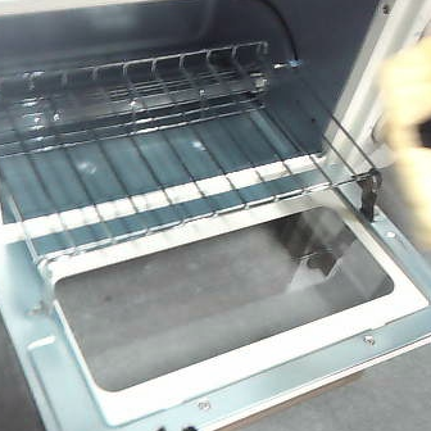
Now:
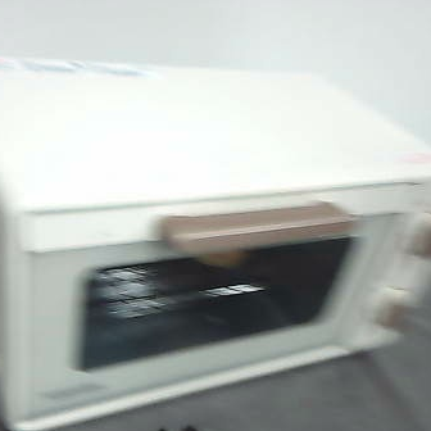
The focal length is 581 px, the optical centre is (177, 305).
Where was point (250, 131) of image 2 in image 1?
out of view
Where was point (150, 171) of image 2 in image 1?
out of view
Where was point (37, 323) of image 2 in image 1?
out of view
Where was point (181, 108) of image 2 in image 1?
out of view
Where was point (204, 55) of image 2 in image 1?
out of view
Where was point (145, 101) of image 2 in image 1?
out of view
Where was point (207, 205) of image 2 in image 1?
out of view
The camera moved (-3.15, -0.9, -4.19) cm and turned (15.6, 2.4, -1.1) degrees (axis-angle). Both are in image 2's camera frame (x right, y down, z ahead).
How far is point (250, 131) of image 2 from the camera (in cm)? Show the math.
Same point in image 1: out of view, so can't triangulate
Depth by eye: about 42.3 cm
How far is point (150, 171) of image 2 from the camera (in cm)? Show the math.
Same point in image 1: out of view, so can't triangulate
Depth by eye: about 34.4 cm
